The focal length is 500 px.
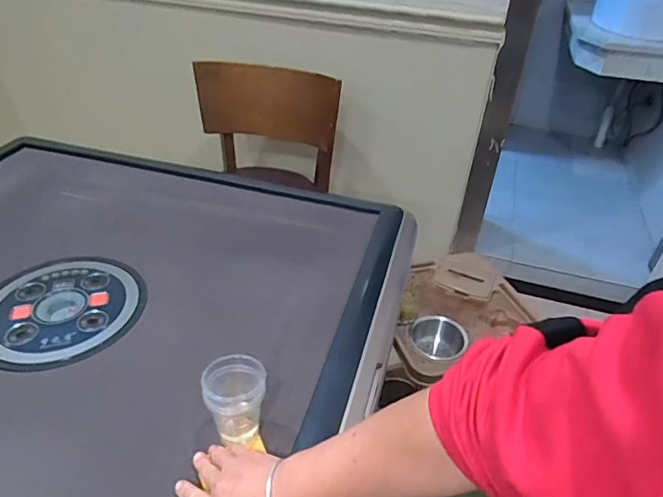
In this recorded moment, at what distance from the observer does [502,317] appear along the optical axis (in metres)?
1.227

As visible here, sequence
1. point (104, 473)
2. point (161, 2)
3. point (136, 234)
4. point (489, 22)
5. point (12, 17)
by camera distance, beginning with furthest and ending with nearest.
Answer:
point (12, 17) → point (161, 2) → point (489, 22) → point (136, 234) → point (104, 473)

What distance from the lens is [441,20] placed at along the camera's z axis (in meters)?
1.484

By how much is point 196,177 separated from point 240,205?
12.9 centimetres

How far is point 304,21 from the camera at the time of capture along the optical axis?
1541 mm

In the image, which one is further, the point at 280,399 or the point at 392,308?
the point at 392,308

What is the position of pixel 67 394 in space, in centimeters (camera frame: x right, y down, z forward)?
(-33.2, 18.4, 63.6)

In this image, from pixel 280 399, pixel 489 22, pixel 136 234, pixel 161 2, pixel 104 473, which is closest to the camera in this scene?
pixel 104 473

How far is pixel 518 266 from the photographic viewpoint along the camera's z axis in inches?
78.27

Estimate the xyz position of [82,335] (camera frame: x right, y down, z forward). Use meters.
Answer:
(-0.352, 0.124, 0.717)

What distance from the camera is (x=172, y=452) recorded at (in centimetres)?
57.4

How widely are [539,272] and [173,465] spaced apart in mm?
1753

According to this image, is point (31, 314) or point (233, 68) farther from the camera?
point (233, 68)

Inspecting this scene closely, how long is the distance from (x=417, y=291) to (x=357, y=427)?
2.664 feet

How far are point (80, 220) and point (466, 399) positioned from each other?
0.823 metres

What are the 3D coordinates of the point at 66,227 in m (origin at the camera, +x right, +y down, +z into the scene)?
(-0.474, -0.037, 0.913)

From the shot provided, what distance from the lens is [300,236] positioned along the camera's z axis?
92.2cm

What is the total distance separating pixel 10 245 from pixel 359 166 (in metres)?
1.167

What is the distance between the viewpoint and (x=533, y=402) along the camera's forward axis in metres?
0.279

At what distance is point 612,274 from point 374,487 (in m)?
1.959

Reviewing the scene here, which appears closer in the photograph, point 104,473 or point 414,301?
point 104,473

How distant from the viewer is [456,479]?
1.227 ft

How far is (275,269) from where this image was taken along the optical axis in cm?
84.2
